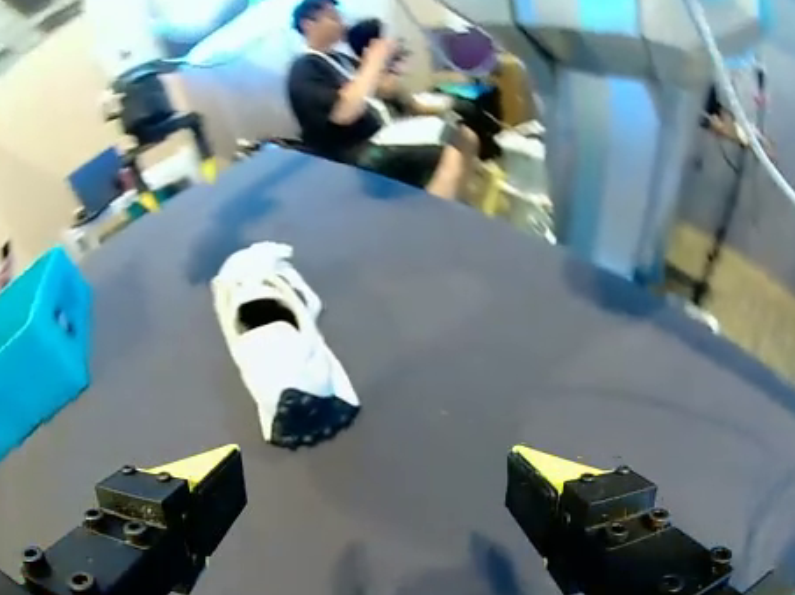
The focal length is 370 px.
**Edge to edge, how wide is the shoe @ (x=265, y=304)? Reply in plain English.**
About 0.075 m, judging by the image.

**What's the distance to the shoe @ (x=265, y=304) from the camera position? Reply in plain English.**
0.344 m from the camera.

